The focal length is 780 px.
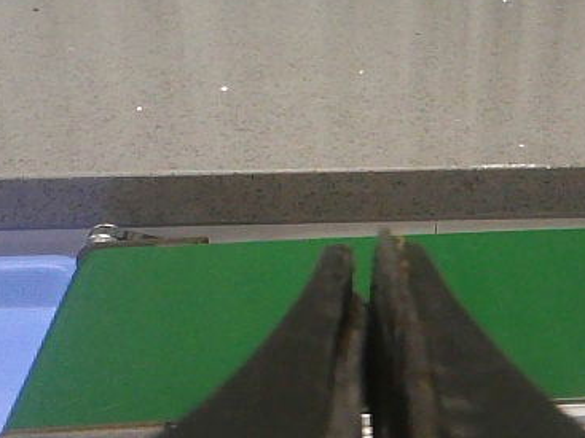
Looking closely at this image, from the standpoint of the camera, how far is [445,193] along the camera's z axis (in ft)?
1.797

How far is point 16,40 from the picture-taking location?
0.799 metres

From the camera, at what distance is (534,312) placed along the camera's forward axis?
435 millimetres

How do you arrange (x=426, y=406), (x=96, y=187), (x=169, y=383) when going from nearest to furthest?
(x=426, y=406), (x=169, y=383), (x=96, y=187)

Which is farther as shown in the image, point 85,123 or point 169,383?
point 85,123

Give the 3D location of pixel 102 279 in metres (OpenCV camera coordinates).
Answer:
(-0.110, 0.034, 0.483)

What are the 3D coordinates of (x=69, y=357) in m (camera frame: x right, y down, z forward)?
(-0.112, 0.069, 0.427)

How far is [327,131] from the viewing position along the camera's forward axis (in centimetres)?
59.4

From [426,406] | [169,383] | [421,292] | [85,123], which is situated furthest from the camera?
[85,123]

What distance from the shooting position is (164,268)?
1.605 ft

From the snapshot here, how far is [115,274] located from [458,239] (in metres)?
0.211

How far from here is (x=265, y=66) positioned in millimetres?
727

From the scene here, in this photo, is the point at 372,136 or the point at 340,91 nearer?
the point at 372,136

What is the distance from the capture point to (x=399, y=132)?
59.1 cm

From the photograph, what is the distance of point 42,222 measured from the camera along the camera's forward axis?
1.851ft

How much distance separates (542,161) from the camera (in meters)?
0.542

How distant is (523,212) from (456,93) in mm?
149

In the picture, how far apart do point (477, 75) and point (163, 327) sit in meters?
0.390

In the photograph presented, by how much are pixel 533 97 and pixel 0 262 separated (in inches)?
16.91

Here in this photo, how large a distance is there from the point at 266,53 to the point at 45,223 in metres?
0.291

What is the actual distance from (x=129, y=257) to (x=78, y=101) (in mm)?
212

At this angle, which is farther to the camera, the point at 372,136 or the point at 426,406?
the point at 372,136

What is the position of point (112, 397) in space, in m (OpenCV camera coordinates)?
(-0.085, 0.084, 0.401)
